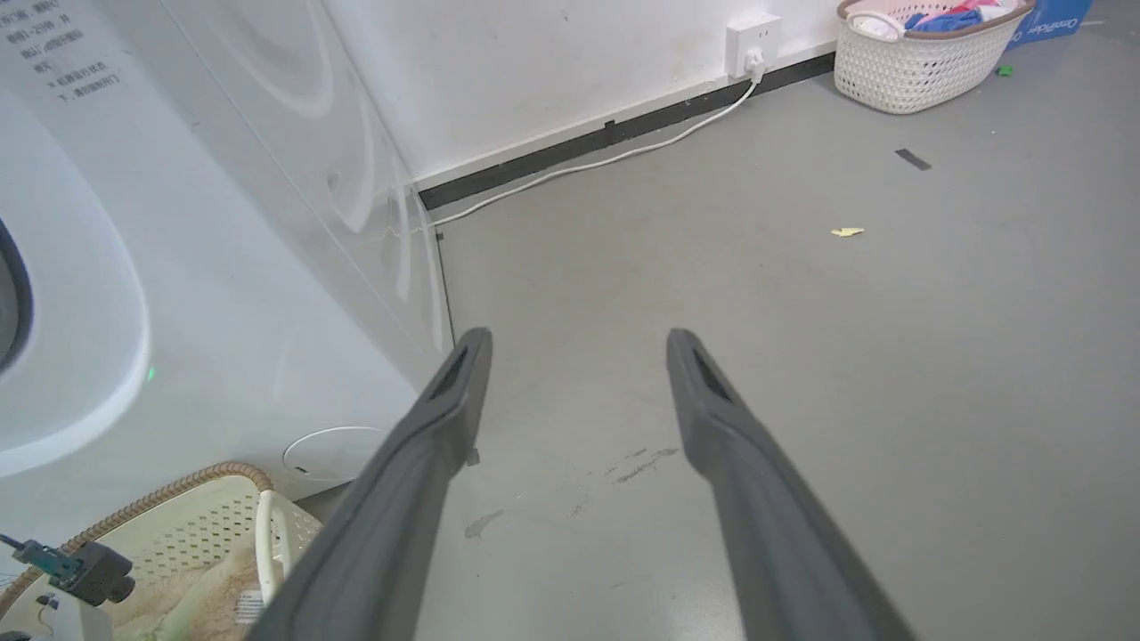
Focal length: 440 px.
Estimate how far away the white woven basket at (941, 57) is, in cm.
76.3
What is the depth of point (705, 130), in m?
0.913
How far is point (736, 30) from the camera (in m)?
0.827
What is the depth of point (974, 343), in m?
0.536
